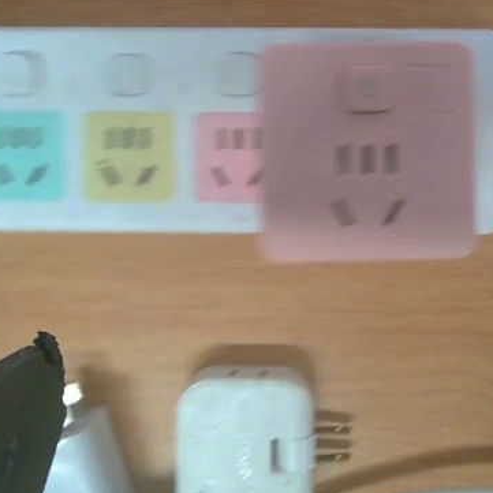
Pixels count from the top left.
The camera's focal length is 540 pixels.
Give a pixel on a white plug, and its distance along the optical axis in cm. Answer: x=243, y=445, 22.0 cm
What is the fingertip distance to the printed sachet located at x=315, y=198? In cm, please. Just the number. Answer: No printed sachet in this image.
The white power strip located at x=63, y=138: how far in front of the fingers, along the direction the hand points? In cm, please. Just the number. Answer: 11.9
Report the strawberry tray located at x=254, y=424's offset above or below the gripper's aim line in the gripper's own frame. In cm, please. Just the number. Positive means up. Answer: Strawberry tray not visible.
